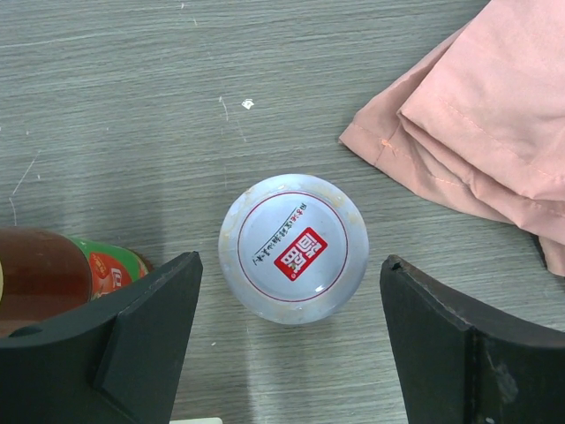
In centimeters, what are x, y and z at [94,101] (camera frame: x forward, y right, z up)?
(27.8, -13.5, 8.0)

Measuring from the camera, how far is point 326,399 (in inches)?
9.02

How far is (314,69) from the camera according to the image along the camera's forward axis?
0.274 metres

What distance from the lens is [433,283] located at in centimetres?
10.9

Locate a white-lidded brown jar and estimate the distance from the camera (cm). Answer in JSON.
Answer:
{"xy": [295, 249], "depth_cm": 15.3}

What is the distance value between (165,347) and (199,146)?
0.177 metres

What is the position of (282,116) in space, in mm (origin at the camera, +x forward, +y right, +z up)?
(268, 0, 67)

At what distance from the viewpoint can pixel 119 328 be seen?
0.278ft

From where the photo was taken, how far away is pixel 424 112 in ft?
0.694

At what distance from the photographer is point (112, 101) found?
27.8 centimetres

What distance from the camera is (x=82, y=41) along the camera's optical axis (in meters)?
0.289

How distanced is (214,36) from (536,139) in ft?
0.735

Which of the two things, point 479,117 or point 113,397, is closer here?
point 113,397

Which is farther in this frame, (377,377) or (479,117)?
(377,377)

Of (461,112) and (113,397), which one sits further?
(461,112)

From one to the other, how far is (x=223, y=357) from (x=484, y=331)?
19.4cm

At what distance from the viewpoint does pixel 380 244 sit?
246 millimetres

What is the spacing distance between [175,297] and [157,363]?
21 mm
